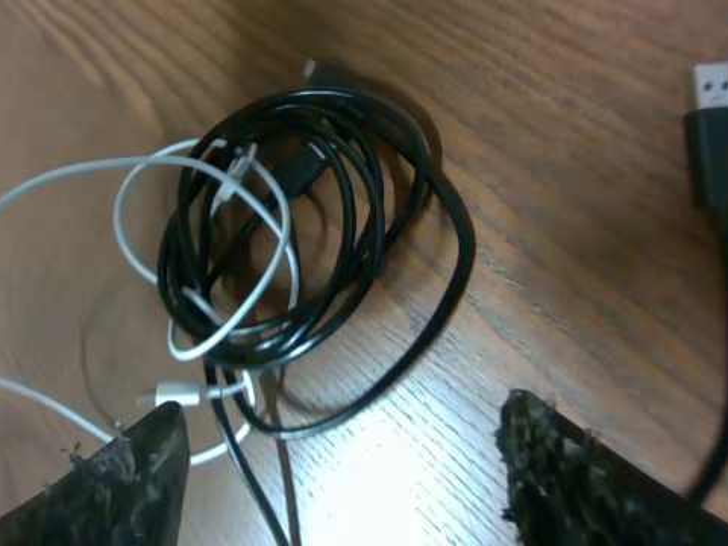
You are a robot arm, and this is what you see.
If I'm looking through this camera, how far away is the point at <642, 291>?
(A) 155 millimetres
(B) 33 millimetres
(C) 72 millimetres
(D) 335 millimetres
A

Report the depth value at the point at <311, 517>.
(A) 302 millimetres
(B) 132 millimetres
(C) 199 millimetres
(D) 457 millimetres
C

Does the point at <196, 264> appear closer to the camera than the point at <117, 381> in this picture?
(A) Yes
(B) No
A

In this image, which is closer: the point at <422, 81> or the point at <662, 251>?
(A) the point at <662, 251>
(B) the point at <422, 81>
A

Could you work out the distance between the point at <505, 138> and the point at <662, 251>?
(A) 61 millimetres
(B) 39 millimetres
A

